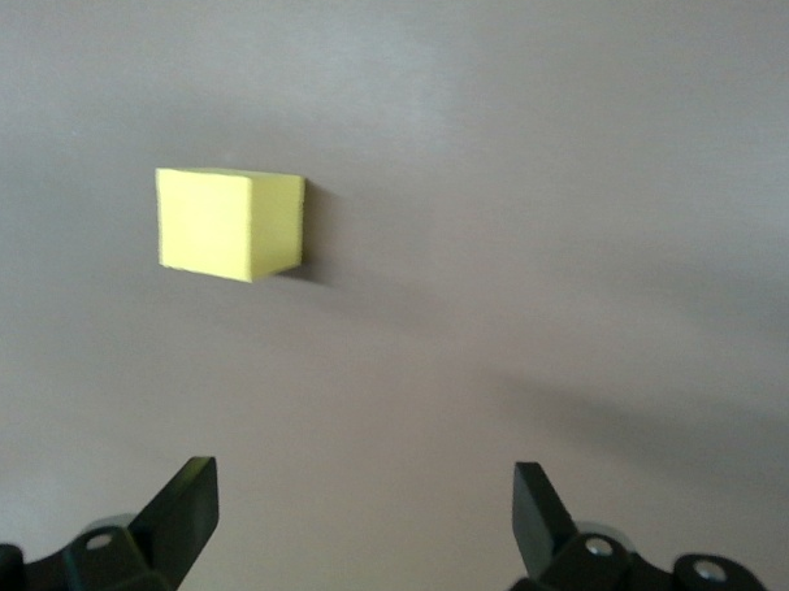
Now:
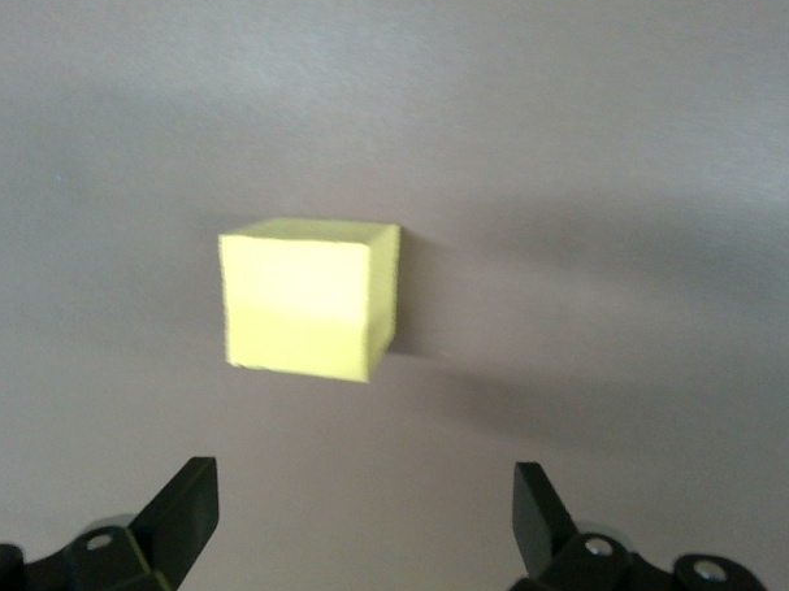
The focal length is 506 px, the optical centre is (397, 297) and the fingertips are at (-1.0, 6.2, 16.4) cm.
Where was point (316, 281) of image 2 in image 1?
[217, 203]
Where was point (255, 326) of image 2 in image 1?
[178, 237]
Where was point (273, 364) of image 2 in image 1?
[190, 266]
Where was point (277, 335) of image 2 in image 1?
[192, 244]
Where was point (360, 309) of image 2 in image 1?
[245, 226]
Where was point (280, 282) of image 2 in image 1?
[194, 204]
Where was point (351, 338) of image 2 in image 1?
[239, 247]
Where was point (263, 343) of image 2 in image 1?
[183, 250]
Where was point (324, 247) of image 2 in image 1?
[222, 179]
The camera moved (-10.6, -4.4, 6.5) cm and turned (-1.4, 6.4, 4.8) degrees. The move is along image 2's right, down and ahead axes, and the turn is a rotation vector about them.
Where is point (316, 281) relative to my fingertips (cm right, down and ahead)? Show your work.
Same point in image 1: (217, 203)
Lens distortion: small
With the camera's turn undone = (217, 203) rotated by (1.4, -6.4, -4.8) degrees = (141, 204)
Parallax in x = 141 - 316 = -175 px
Pixels from centre = 141 - 397 = -256 px
Depth = (focal length * move right - pixels from centre * move ahead) / parallax = (506 * (-10.6) - (-256) * 6.5) / (-175) = (-5363.6 - (-1664)) / (-175) = -3699.6 / (-175) = 21.1 cm
Right of the camera = (x - centre x) * depth / focal length = (316 - 397) * 21.1 / 506 = -3.4 cm
Down from the camera = (y - centre y) * depth / focal length = (281 - 297) * 21.1 / 506 = -0.7 cm
From the fingertips = (right, down, depth) - fingertips = (-3.4, -0.7, 21.1) - (-1.0, 6.2, 16.4) = (-2.4, -6.9, 4.7) cm
Between the fingers? no
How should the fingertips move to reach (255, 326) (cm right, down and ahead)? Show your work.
Same point in image 1: (178, 237)
Lens distortion: small
With the camera's turn undone = (178, 237) rotated by (1.4, -6.4, -4.8) degrees = (101, 243)
Parallax in x = 101 - 255 = -154 px
Pixels from centre = 101 - 397 = -296 px
Depth = (focal length * move right - pixels from centre * move ahead) / parallax = (506 * (-10.6) - (-296) * 6.5) / (-154) = (-5363.6 - (-1924)) / (-154) = -3439.6 / (-154) = 22.3 cm
Right of the camera = (x - centre x) * depth / focal length = (255 - 397) * 22.3 / 506 = -6.3 cm
Down from the camera = (y - centre y) * depth / focal length = (326 - 297) * 22.3 / 506 = 1.3 cm
From the fingertips = (right, down, depth) - fingertips = (-6.3, 1.3, 22.3) - (-1.0, 6.2, 16.4) = (-5.3, -4.9, 5.9) cm
Between the fingers? no
